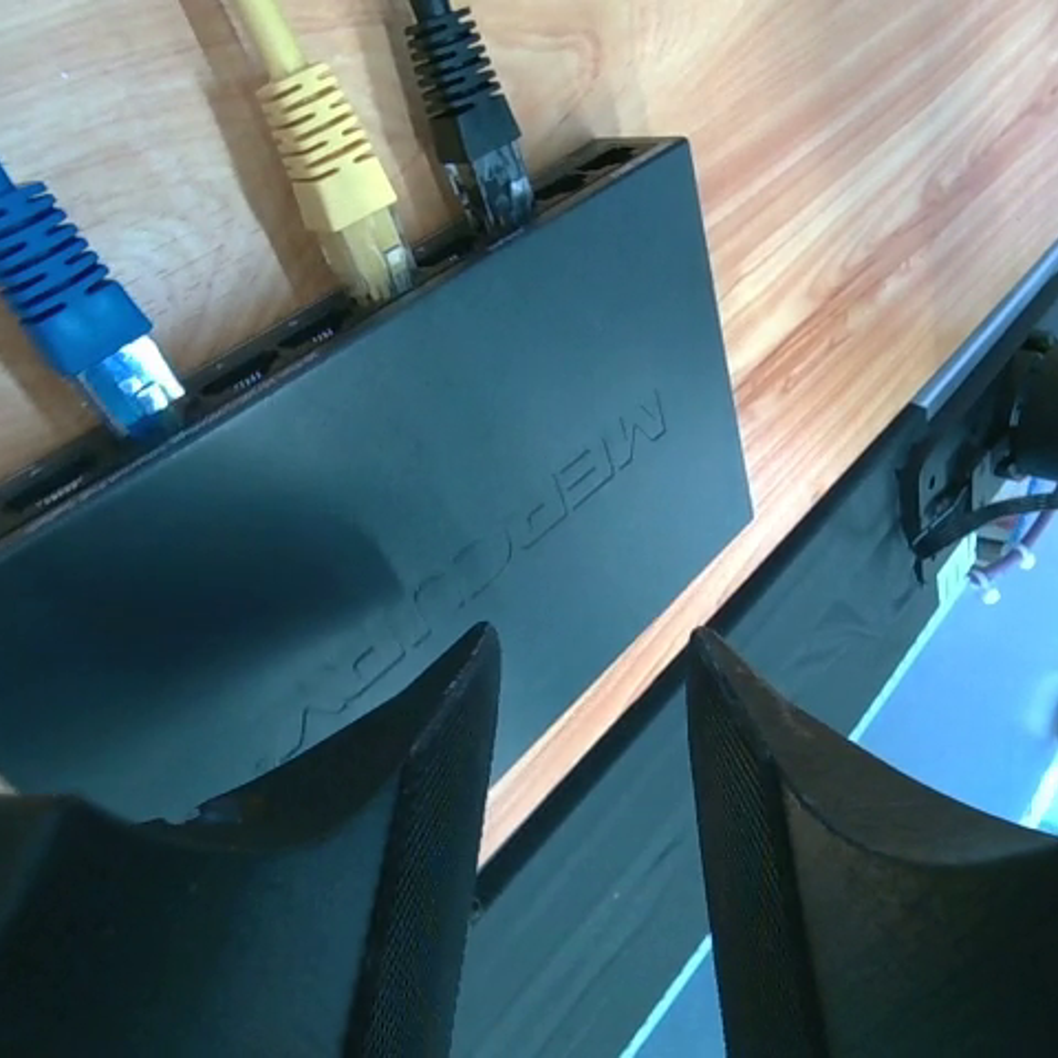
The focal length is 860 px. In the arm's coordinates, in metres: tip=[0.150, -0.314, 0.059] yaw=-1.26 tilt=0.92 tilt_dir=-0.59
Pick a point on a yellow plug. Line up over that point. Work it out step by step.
Yellow plug: pixel (344, 192)
Going straight down, the gripper lands at: (489, 607)
Gap right in the image ≈ -0.020 m
Gap up in the image ≈ 0.074 m
Image right, in the arm's axes = (cos(yaw), sin(yaw)) = (cos(-1.26), sin(-1.26)) = (0.306, -0.952)
Image up, in the arm's axes = (-sin(yaw), cos(yaw)) = (0.952, 0.306)
Move = gap right × image right + gap up × image up = -0.020 × (0.306, -0.952) + 0.074 × (0.952, 0.306) = (0.064, 0.042) m
New position = tip + move = (0.150, -0.314) + (0.064, 0.042) = (0.214, -0.272) m
Length of the move = √(0.064² + 0.042²) = 0.077 m
Lined up before moving (within 0.02 m)? 0.077 ≥ 0.02, so no
